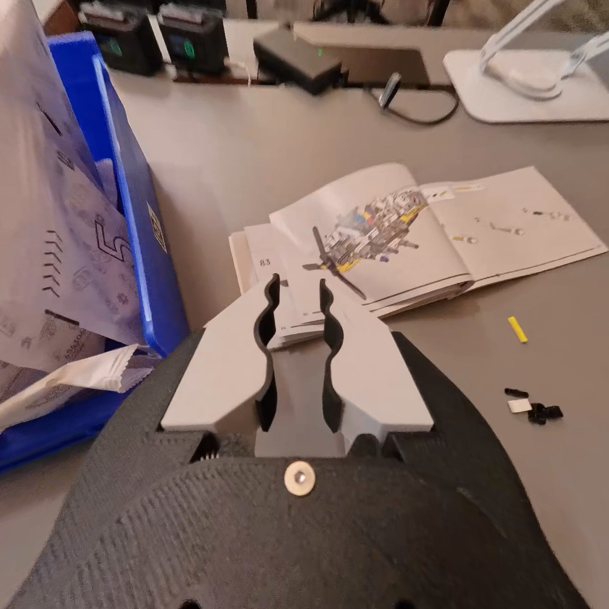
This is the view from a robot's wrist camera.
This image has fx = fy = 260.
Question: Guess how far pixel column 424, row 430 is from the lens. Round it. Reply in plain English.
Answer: Pixel column 424, row 430 sits 6 centimetres from the camera.

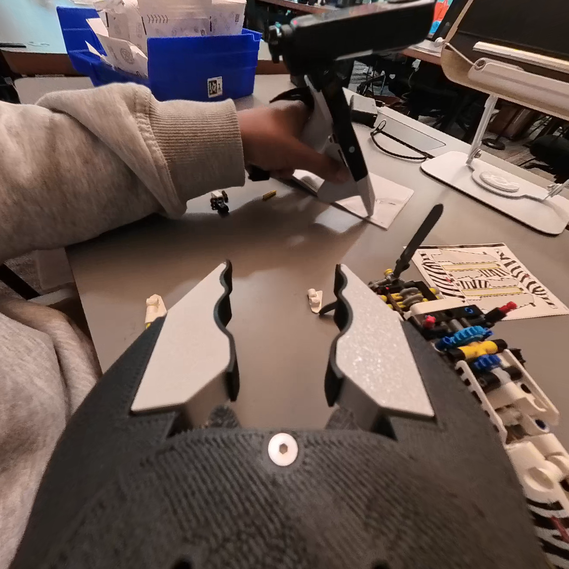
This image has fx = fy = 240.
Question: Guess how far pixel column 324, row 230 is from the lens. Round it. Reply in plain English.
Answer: Pixel column 324, row 230 sits 28 centimetres from the camera.

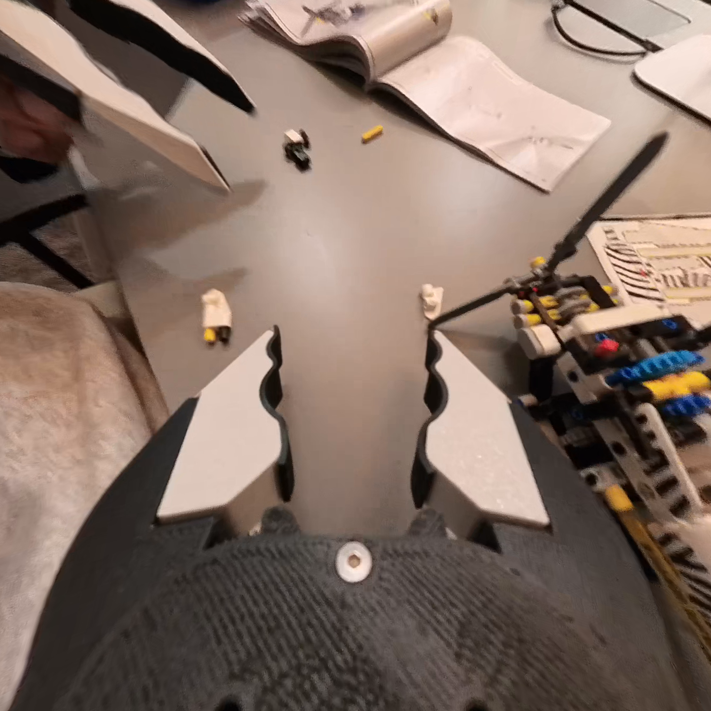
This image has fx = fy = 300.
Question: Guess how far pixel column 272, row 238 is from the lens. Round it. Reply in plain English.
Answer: Pixel column 272, row 238 sits 21 centimetres from the camera.

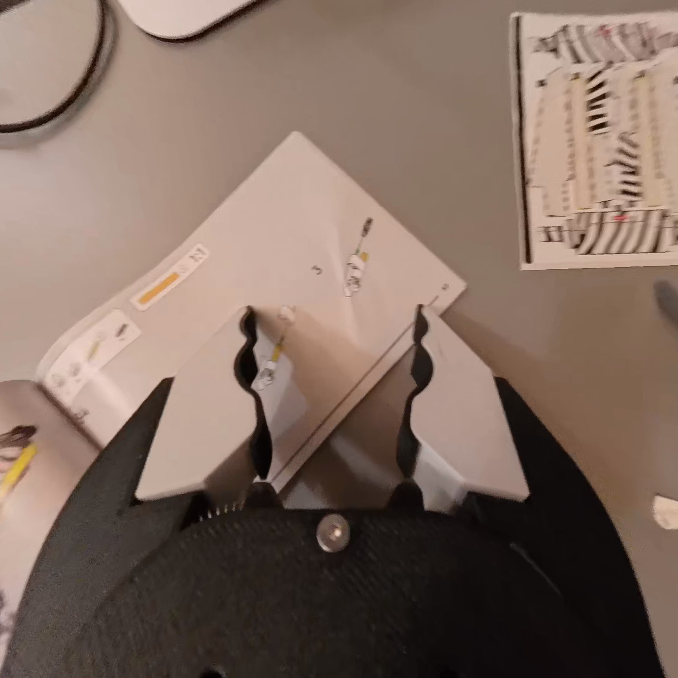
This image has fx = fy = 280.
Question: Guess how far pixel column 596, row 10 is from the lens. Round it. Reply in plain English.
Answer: Pixel column 596, row 10 sits 16 centimetres from the camera.

